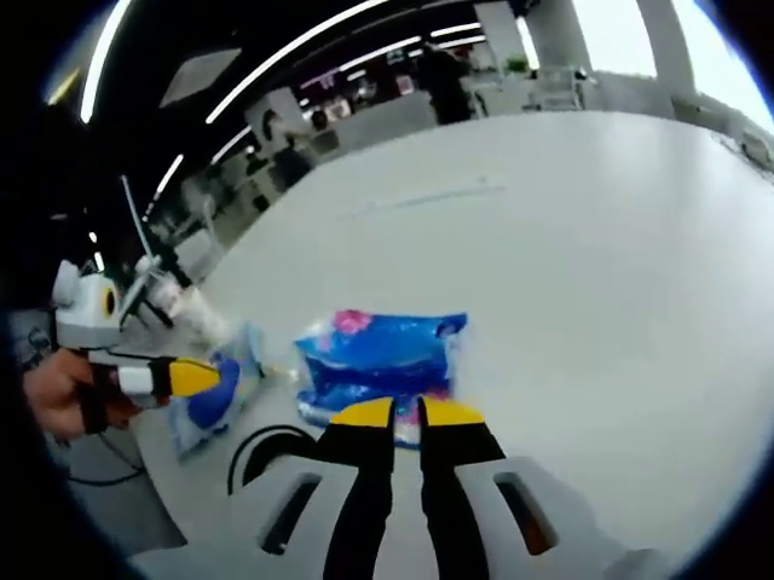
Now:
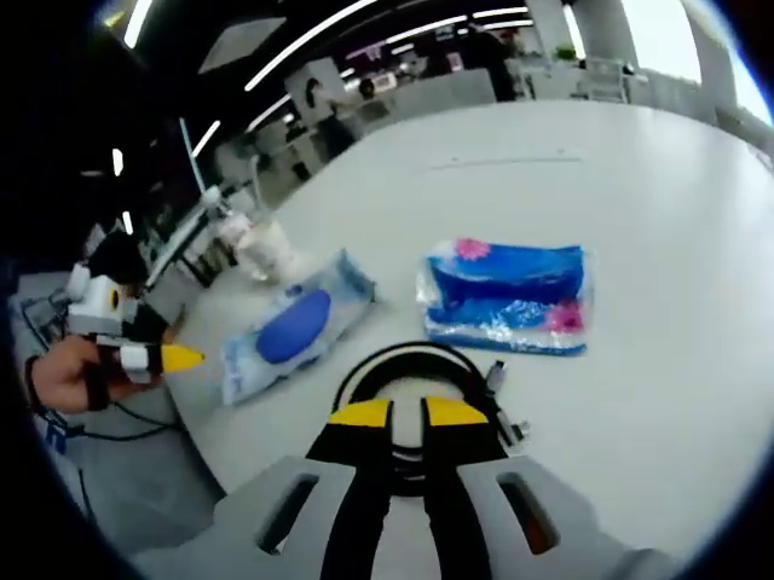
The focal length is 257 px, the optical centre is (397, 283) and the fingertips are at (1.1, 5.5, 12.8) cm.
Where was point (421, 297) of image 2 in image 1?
[294, 380]
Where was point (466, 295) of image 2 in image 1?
[336, 378]
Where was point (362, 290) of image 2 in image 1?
[255, 366]
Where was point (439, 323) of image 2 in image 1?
[310, 405]
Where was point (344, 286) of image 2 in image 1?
[248, 358]
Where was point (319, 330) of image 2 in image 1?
[229, 402]
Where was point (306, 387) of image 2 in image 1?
[221, 450]
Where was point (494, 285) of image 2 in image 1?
[353, 373]
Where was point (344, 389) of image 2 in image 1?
[236, 460]
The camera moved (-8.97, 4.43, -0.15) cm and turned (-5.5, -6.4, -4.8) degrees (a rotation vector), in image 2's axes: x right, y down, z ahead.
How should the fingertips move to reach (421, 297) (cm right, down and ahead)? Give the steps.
In image 1: (294, 380)
Lens distortion: too large to triangulate
Estimated depth ≈ 20.9 cm
Right of the camera = (x − centre x) × depth ÷ focal length = (421 − 397) × 20.9 ÷ 257 = 2.0 cm
Down from the camera = (y − centre y) × depth ÷ focal length = (297 − 283) × 20.9 ÷ 257 = 1.1 cm
From the fingertips = (right, down, depth) − fingertips = (2.0, 1.1, 20.9) − (1.1, 5.5, 12.8) = (0.9, -4.4, 8.1) cm
Between the fingers? no
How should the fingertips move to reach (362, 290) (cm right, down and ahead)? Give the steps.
In image 1: (255, 366)
Lens distortion: too large to triangulate
Estimated depth ≈ 24.6 cm
Right of the camera = (x − centre x) × depth ÷ focal length = (362 − 397) × 24.6 ÷ 257 = -3.4 cm
Down from the camera = (y − centre y) × depth ÷ focal length = (290 − 283) × 24.6 ÷ 257 = 0.7 cm
From the fingertips = (right, down, depth) − fingertips = (-3.4, 0.7, 24.6) − (1.1, 5.5, 12.8) = (-4.5, -4.8, 11.8) cm
Between the fingers? no
